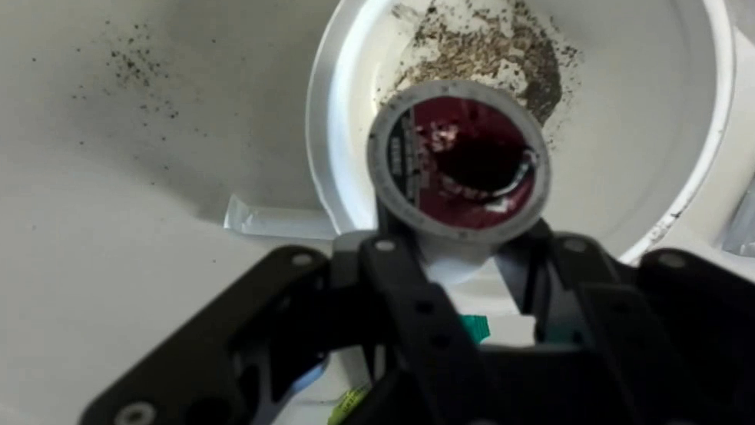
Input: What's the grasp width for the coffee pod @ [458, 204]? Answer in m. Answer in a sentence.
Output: The breadth of the coffee pod @ [458, 204] is about 0.047 meters.
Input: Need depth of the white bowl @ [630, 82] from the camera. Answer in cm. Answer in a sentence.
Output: The distance between the lens and the white bowl @ [630, 82] is 23.0 centimeters.
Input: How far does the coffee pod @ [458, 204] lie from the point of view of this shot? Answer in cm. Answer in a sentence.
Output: From the viewpoint of this photo, the coffee pod @ [458, 204] is 14.1 centimeters away.
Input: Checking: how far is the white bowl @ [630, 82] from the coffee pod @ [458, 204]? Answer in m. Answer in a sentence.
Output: In the real scene, the white bowl @ [630, 82] and the coffee pod @ [458, 204] are separated by 0.133 meters, point to point.
